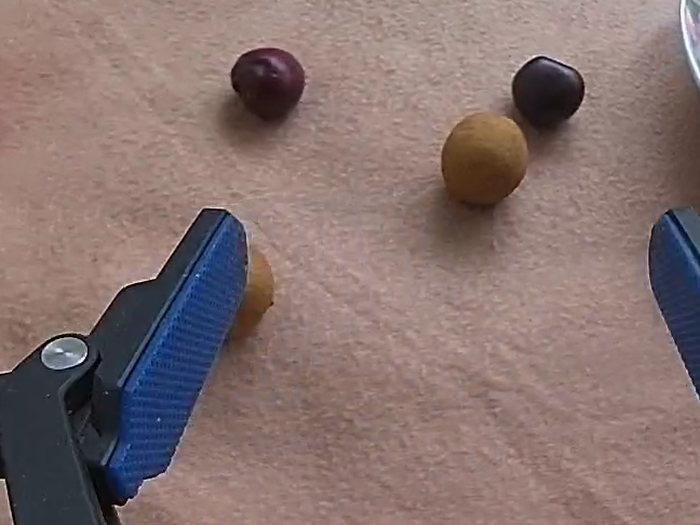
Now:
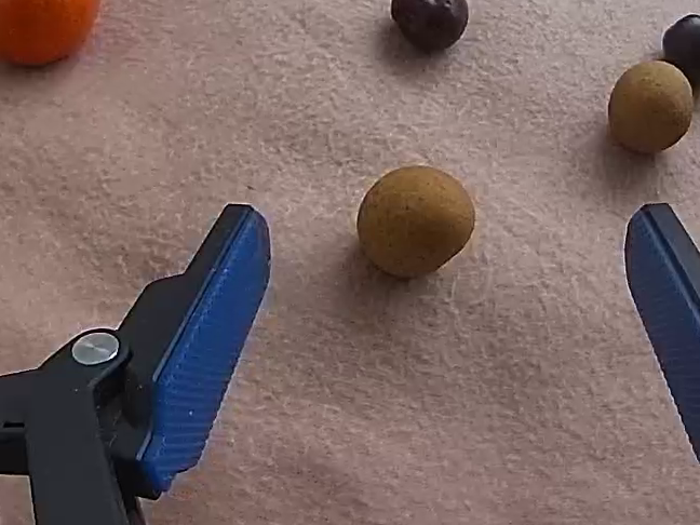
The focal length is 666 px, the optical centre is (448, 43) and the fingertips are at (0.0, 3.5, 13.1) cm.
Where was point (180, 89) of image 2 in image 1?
[43, 171]
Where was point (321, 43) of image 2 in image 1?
[166, 120]
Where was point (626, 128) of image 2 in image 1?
[453, 183]
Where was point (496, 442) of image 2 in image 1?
[310, 489]
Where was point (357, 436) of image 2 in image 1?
[180, 480]
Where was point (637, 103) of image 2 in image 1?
[458, 159]
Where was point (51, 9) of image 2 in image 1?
out of view
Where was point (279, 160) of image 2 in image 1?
[122, 233]
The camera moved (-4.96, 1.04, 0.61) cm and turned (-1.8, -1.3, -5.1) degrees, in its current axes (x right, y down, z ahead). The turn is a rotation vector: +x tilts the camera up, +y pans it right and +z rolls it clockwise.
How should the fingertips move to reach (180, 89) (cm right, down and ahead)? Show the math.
In image 1: (43, 171)
Lens distortion: too large to triangulate
Depth by eye ~ 17.2 cm
Right of the camera ~ -7.3 cm
Down from the camera ~ 1.2 cm
Offset = (right, down, depth) - fingertips = (-7.3, 1.2, 17.2) - (0.0, 3.5, 13.1) = (-7.3, -2.3, 4.1) cm
Between the fingers? no
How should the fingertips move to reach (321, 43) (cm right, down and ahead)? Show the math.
In image 1: (166, 120)
Lens distortion: too large to triangulate
Depth by eye ~ 19.5 cm
Right of the camera = (x - centre x) * depth / focal length = (321 - 448) * 19.5 / 666 = -3.7 cm
Down from the camera = (y - centre y) * depth / focal length = (43 - 43) * 19.5 / 666 = 0.0 cm
Offset = (right, down, depth) - fingertips = (-3.7, 0.0, 19.5) - (0.0, 3.5, 13.1) = (-3.7, -3.5, 6.4) cm
Between the fingers? no
